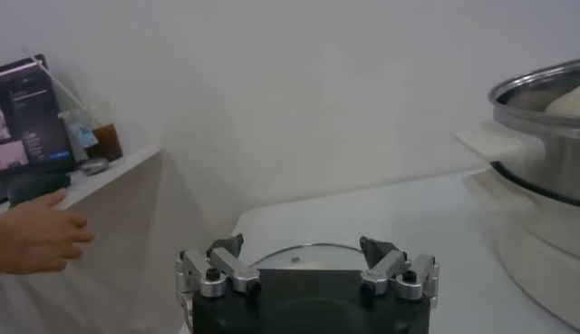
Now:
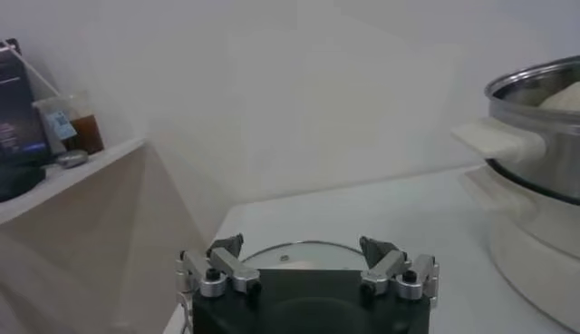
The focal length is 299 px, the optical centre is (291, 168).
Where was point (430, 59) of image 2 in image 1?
[437, 64]
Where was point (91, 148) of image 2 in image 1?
[111, 155]
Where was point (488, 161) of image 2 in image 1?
[492, 164]
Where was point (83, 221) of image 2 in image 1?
[103, 226]
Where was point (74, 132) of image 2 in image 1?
[96, 141]
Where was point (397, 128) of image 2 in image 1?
[406, 132]
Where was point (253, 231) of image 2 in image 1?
[264, 234]
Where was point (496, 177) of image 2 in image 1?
[500, 179]
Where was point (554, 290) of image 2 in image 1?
[560, 291]
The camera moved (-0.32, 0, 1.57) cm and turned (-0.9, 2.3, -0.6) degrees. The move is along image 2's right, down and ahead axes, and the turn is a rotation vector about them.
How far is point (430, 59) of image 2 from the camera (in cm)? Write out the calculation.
Match in image 1: (437, 64)
Lens distortion: small
Without the rotation = (437, 64) rotated by (0.9, -2.3, 0.6) degrees = (424, 62)
Shift in x = 424 - 430 = -6 px, too small to triangulate
Estimated depth ≈ 56.4 cm
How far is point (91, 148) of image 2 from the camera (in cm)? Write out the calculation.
Match in image 1: (111, 155)
Lens distortion: small
Without the rotation = (111, 155) rotated by (0.9, -2.3, 0.6) degrees = (94, 148)
Shift in x = 94 - 91 = 3 px, too small to triangulate
Estimated depth ≈ 58.3 cm
